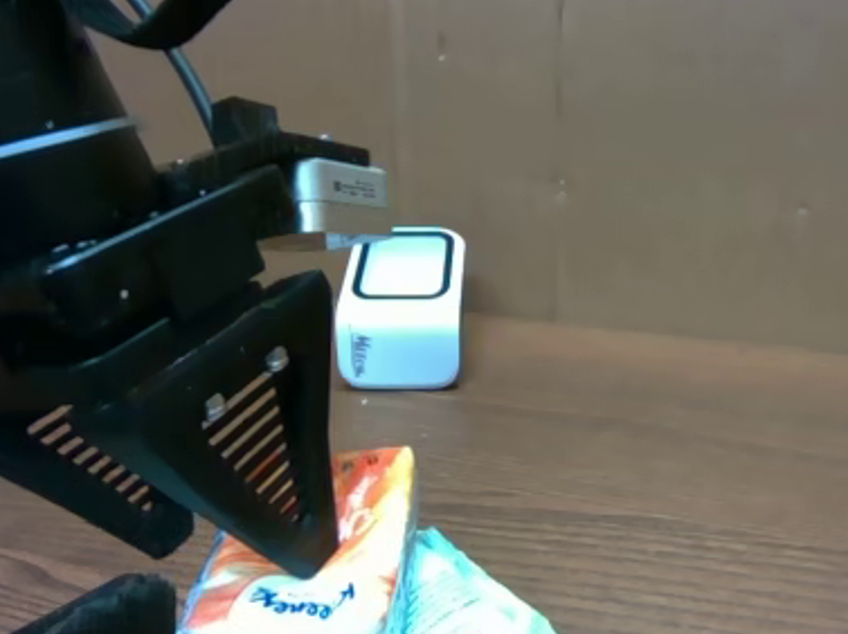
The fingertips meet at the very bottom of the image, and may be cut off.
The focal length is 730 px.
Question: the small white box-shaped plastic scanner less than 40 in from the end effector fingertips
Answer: Yep

